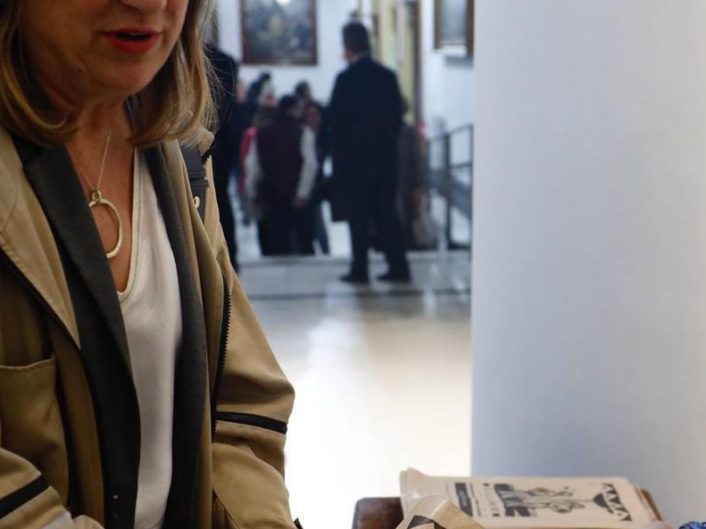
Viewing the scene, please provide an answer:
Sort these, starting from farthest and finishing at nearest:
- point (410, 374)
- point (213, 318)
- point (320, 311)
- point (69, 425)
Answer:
point (320, 311)
point (410, 374)
point (213, 318)
point (69, 425)

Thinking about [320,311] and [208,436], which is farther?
[320,311]

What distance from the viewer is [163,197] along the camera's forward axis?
1.71 meters

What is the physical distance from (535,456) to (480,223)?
58 centimetres

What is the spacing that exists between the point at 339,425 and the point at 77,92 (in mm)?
4135

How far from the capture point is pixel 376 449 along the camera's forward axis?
5250 millimetres

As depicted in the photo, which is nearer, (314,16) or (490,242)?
(490,242)

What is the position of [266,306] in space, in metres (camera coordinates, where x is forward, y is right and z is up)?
(8.45, -0.57, -0.29)

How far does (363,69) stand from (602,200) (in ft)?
18.5

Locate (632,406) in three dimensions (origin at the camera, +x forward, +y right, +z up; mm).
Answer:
(2753, 653, -333)

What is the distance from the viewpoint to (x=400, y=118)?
829cm

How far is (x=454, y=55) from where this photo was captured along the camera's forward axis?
8078mm

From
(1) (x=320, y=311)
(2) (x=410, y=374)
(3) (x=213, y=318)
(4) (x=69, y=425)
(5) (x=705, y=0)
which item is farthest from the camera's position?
(1) (x=320, y=311)

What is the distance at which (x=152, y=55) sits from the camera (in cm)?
159

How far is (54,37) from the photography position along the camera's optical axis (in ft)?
5.01

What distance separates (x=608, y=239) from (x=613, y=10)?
513 millimetres

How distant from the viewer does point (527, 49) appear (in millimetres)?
2728

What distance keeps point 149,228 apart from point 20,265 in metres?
0.28

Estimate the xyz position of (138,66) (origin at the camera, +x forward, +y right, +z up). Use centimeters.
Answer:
(157, -26, 25)

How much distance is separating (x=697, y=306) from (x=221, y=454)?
4.46ft

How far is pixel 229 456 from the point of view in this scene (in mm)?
1797

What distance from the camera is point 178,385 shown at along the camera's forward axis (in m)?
1.64

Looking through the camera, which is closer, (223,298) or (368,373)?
(223,298)
